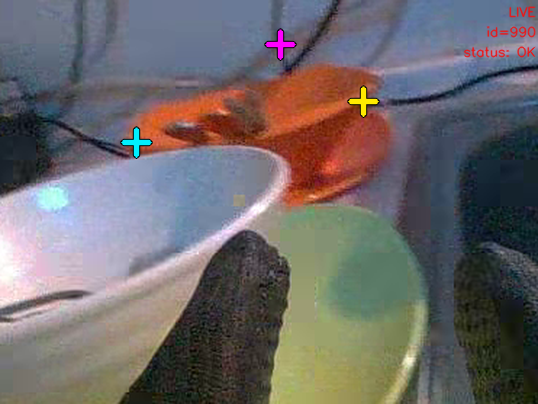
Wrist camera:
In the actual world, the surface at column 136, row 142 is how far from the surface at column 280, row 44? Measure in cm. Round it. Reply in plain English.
Close to 20 cm.
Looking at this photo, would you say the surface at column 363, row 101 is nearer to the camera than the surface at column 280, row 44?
yes
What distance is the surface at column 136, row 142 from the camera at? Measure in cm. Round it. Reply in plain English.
Maybe 43 cm.
